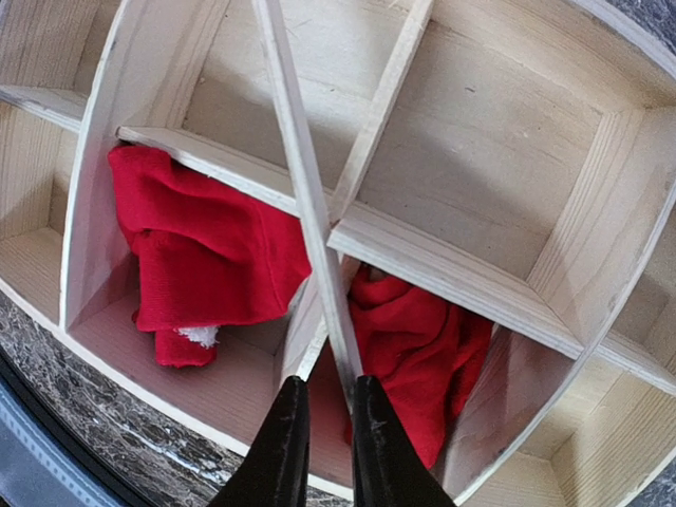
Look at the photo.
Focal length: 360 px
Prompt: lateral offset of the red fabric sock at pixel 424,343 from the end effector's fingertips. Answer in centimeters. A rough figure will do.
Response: Right 3 centimeters.

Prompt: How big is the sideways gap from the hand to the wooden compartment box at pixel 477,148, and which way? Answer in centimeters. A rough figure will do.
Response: Right 5 centimeters.

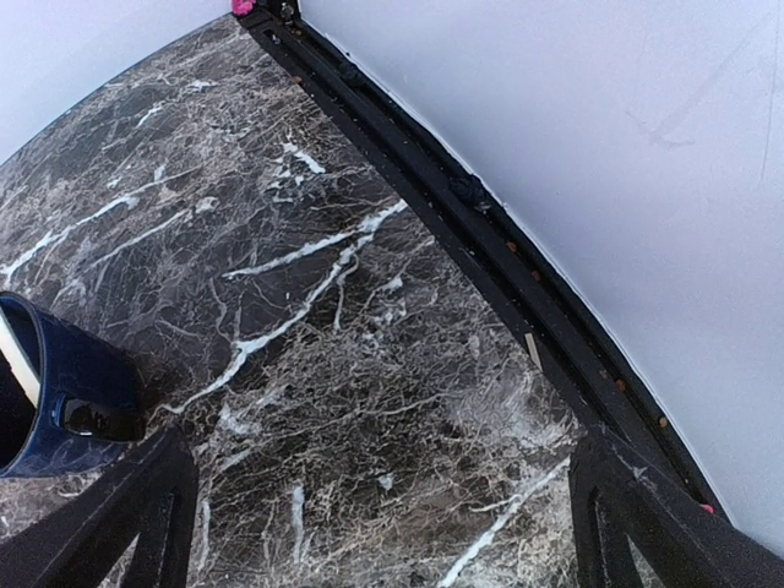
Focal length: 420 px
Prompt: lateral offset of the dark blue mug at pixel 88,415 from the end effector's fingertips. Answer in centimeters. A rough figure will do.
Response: Left 12 centimeters.

